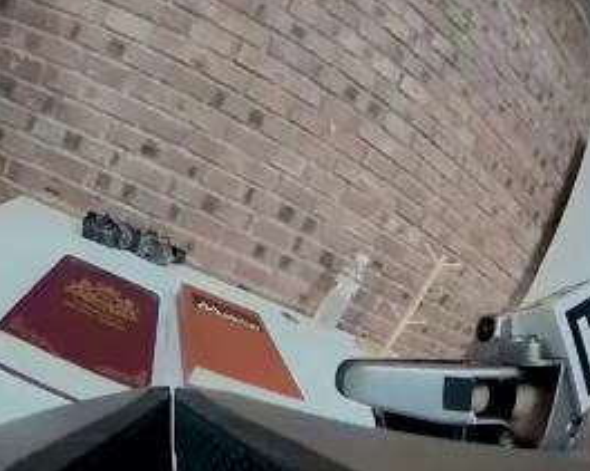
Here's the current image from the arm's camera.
Between the spot at pixel (296, 463) and the spot at pixel (296, 184), the one closer to the camera is the spot at pixel (296, 463).
Between the spot at pixel (255, 264) and the spot at pixel (110, 27), the one closer to the camera is the spot at pixel (110, 27).
Between the spot at pixel (267, 340) and the spot at pixel (144, 295), the one closer to the camera is the spot at pixel (144, 295).
The distance between the camera and the spot at pixel (298, 373) comes out to 62 centimetres.
In the real scene, the spot at pixel (296, 184) and the spot at pixel (144, 295) are separated by 54 centimetres, point to point.
